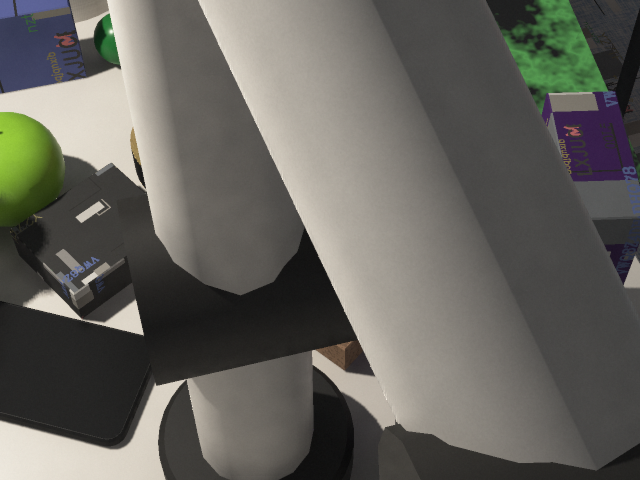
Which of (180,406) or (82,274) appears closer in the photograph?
(180,406)

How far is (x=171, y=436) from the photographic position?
2.122 feet

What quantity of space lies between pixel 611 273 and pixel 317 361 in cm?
45.4

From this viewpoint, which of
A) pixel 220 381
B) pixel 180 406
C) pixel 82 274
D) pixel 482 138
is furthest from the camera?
pixel 82 274

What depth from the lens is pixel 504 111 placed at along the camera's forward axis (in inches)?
10.39

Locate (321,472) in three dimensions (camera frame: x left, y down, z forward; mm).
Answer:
(-1, 131, 633)

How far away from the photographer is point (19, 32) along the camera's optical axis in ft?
2.66

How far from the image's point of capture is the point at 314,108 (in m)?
0.26

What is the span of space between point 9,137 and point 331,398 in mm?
273

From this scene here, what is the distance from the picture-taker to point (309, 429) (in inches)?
24.55

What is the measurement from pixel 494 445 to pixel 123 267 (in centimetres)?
50.5

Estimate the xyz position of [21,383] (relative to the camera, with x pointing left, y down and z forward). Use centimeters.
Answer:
(18.5, 8.9, 69.8)

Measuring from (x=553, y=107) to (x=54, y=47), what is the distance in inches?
15.97

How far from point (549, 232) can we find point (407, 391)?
51 mm

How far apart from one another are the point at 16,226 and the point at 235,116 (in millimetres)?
389

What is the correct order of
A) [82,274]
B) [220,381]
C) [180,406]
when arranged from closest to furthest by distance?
[220,381] → [180,406] → [82,274]

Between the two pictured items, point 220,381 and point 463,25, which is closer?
point 463,25

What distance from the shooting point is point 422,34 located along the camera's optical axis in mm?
259

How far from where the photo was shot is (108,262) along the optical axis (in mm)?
725

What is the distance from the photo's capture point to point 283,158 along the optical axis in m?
0.28

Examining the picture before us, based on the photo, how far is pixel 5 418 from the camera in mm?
687

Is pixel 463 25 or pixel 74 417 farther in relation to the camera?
pixel 74 417

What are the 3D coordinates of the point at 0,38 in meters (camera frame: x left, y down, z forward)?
(0.230, -0.145, 0.812)
